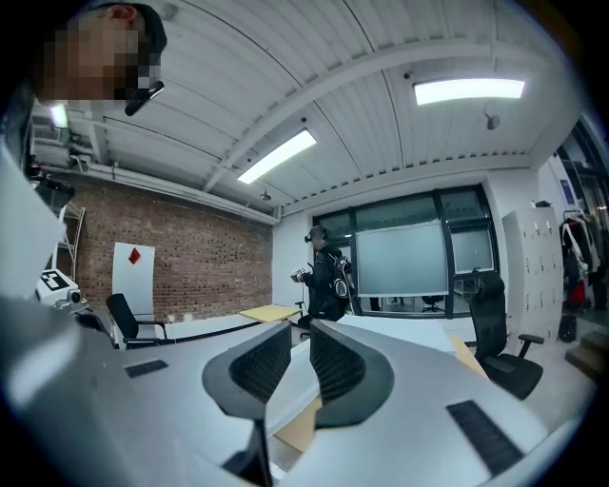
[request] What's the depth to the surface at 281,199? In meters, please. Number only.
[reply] 3.228
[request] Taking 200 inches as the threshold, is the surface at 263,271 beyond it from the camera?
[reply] no
